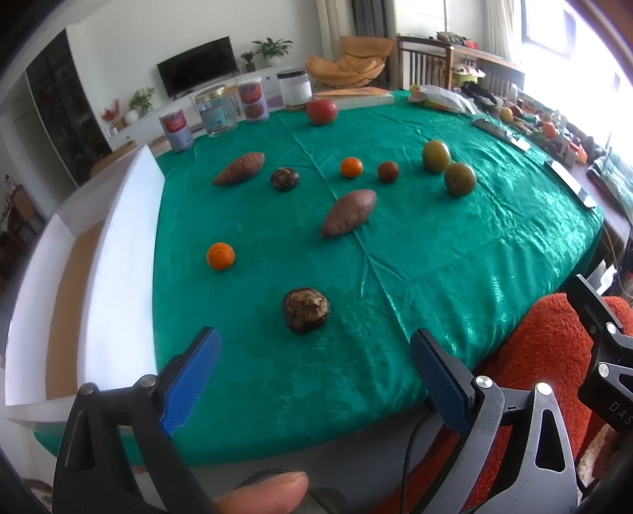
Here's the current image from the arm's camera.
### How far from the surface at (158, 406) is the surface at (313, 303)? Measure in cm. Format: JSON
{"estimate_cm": 15.2}

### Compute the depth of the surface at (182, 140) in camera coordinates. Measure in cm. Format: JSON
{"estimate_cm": 50.4}

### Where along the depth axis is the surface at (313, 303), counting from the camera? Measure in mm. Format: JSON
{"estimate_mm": 200}

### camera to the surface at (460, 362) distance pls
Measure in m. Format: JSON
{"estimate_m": 0.078}

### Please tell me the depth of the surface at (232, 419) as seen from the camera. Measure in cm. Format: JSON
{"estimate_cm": 17.3}

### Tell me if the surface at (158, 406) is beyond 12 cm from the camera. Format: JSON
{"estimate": false}

